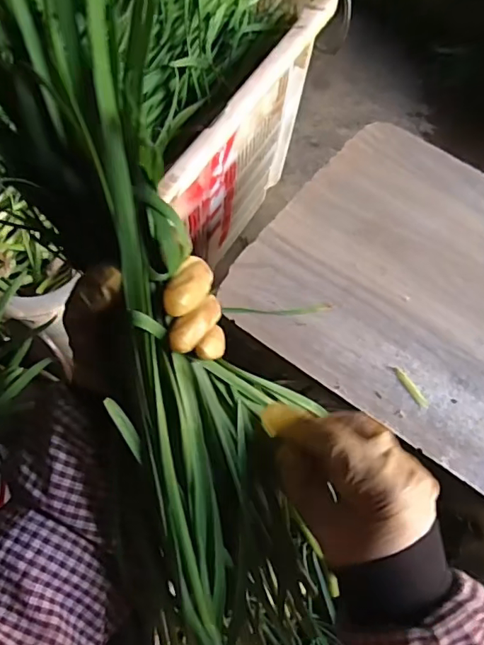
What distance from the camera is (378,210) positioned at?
0.675 m

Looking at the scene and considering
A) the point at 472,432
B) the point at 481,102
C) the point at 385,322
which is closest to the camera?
the point at 472,432

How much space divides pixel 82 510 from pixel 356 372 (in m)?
0.360

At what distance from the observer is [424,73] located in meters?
1.305

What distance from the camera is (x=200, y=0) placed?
2.493ft

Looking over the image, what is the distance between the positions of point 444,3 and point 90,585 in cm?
138.7

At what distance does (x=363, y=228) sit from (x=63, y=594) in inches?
21.16

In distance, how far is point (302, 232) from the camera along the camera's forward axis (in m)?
0.656

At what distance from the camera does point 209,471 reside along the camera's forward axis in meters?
0.289

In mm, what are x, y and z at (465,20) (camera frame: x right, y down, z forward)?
(489, -643, 1222)

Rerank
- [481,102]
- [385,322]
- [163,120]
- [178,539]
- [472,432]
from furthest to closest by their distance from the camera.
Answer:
[481,102]
[163,120]
[385,322]
[472,432]
[178,539]

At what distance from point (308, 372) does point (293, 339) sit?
45 mm

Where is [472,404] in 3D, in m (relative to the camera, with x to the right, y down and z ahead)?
(0.258, 0.096, 0.554)

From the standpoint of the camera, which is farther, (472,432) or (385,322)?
(385,322)

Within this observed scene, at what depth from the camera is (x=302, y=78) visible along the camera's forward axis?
0.880 metres

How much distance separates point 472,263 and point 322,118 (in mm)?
703

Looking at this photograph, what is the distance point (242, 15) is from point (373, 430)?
727 mm

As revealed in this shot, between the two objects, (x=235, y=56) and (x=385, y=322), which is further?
(x=235, y=56)

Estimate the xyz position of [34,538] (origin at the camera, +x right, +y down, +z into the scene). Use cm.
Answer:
(-12.6, 13.2, 28.4)

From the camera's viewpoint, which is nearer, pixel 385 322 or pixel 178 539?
pixel 178 539

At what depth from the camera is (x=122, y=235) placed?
27.0 cm

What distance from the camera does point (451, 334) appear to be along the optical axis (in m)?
0.597

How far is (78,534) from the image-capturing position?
290 millimetres
